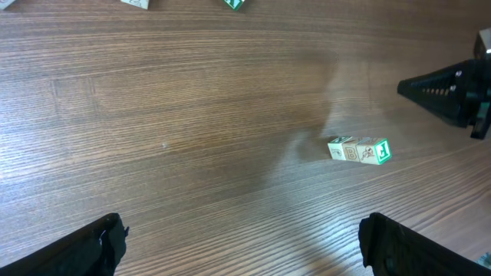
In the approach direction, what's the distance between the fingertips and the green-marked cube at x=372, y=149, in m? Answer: 0.233 m
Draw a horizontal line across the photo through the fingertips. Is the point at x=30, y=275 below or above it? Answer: below
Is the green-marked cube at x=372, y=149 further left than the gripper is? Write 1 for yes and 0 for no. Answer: 0
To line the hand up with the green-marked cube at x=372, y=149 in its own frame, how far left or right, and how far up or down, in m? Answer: 0.176 m right; 0.093 m down
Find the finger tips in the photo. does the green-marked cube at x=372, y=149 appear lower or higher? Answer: higher
